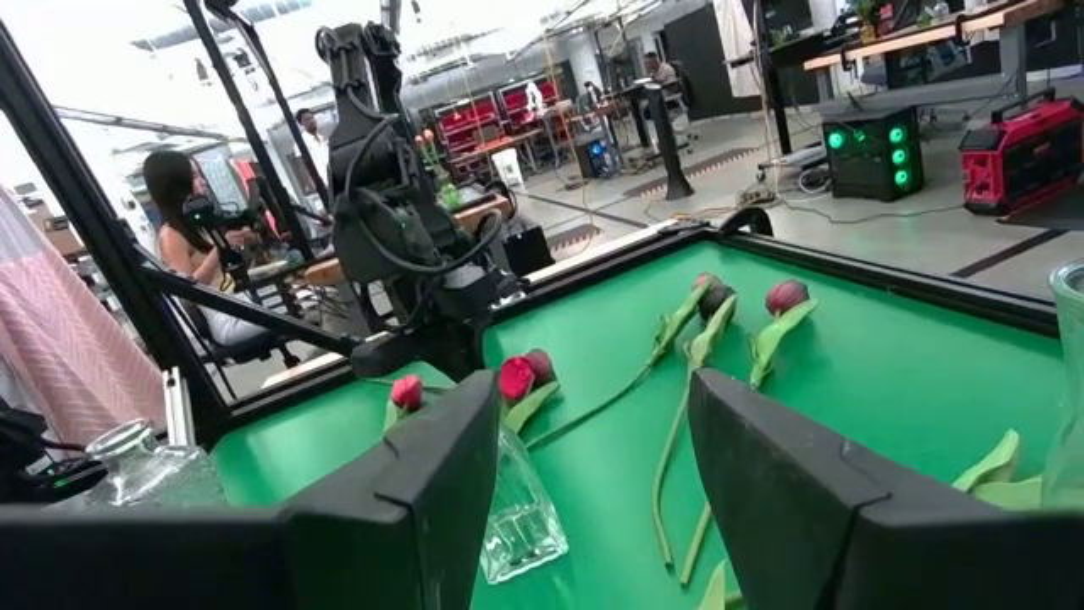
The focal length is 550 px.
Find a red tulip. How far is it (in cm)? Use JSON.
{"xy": [788, 295], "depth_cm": 51.3}
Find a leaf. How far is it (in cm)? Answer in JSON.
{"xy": [995, 466], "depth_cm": 28.3}
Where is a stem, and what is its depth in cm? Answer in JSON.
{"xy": [698, 534], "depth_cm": 31.5}
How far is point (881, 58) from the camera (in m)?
3.454
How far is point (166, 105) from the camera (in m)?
4.057
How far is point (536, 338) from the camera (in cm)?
68.1
